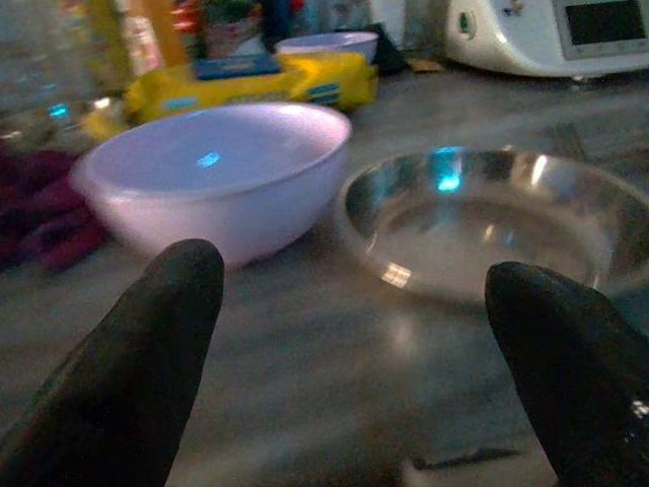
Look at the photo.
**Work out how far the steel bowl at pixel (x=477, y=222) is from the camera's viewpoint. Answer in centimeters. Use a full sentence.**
From where the picture was taken, the steel bowl at pixel (x=477, y=222) is about 22.2 centimeters away.

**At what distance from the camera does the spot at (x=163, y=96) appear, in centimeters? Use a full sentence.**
The z-distance from the camera to the spot at (x=163, y=96) is 36.5 centimeters.

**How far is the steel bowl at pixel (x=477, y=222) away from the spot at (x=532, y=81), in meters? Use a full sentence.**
The direct distance between the steel bowl at pixel (x=477, y=222) and the spot at (x=532, y=81) works out to 0.344 meters.

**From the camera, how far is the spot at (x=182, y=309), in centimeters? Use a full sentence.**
Relative to the camera, the spot at (x=182, y=309) sits at a depth of 7.5 centimeters.

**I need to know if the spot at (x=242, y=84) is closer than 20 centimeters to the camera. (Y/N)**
N.

